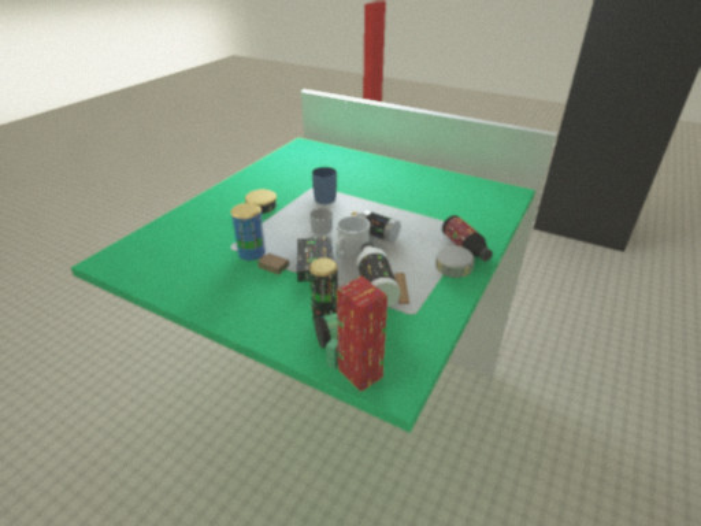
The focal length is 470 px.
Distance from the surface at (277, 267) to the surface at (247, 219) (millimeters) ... 125 mm
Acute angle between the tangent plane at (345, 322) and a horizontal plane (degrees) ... 90°
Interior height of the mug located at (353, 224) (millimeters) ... 64 mm
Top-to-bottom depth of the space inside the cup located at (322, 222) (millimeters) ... 42 mm
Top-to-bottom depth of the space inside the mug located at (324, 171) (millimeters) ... 82 mm
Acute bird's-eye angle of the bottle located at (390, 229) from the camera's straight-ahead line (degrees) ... 55°
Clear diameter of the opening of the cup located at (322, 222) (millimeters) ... 58 mm
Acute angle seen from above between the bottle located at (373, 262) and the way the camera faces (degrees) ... 9°
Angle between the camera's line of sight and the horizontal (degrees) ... 36°
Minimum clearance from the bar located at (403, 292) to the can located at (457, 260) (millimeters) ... 75 mm
